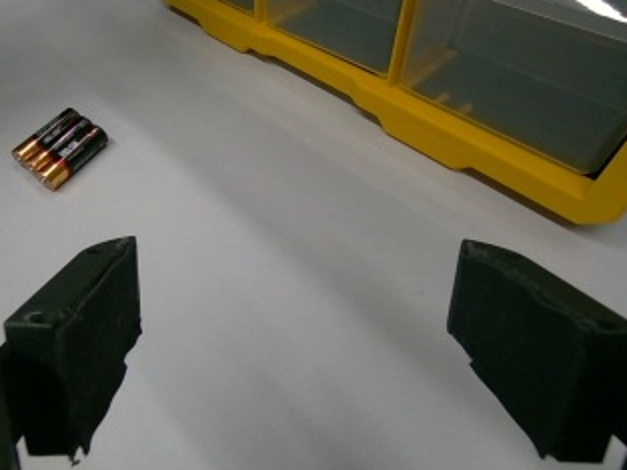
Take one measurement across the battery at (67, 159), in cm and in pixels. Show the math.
Actual span ≈ 4.8 cm
Endpoints: (42, 182), (101, 131)
Span in pixels = √((101 - 42)² + (182 - 131)²) = 78 px
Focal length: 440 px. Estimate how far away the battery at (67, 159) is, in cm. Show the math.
Distance from the camera = focal length × actual span / span in pixels = 440 × 4.8 / 78 = 27.1 cm
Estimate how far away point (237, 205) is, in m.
0.245
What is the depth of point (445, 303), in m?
0.200
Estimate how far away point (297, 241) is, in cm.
22.6
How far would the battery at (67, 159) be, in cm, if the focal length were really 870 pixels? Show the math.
Distance from the camera = focal length × actual span / span in pixels = 870 × 4.8 / 78 = 53.5 cm
